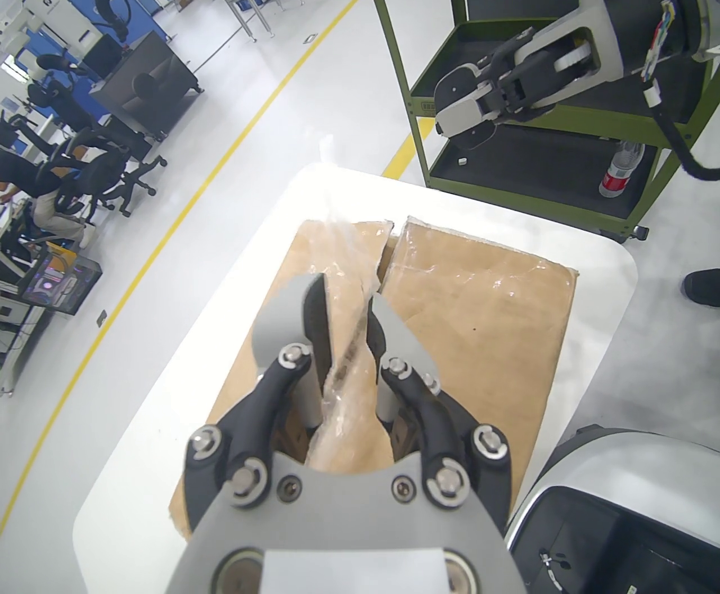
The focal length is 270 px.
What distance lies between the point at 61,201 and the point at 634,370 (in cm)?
412.5

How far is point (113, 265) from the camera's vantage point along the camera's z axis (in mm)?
2183

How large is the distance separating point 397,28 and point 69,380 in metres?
3.521

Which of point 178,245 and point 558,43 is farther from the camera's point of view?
point 178,245

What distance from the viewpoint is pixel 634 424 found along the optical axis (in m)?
0.651

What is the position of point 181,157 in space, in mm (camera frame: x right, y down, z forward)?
(-1509, -1271, 2327)

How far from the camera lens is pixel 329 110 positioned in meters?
1.681

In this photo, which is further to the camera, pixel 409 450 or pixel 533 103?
pixel 533 103

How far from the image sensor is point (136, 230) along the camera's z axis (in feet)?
7.260

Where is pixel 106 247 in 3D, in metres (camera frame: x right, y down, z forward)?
(-2.255, -0.474, 2.369)

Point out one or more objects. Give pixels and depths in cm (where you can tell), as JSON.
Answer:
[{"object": "box", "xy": [478, 315]}, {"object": "tape", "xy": [340, 420], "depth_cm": 19.4}]

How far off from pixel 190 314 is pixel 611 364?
6.163 ft

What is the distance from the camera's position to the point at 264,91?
2.123 m

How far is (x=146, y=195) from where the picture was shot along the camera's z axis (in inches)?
93.34

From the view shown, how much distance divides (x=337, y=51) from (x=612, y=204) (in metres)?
2.132

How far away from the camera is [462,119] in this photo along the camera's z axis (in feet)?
0.665

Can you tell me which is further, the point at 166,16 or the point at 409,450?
the point at 166,16

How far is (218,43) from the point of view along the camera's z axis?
3.034 meters
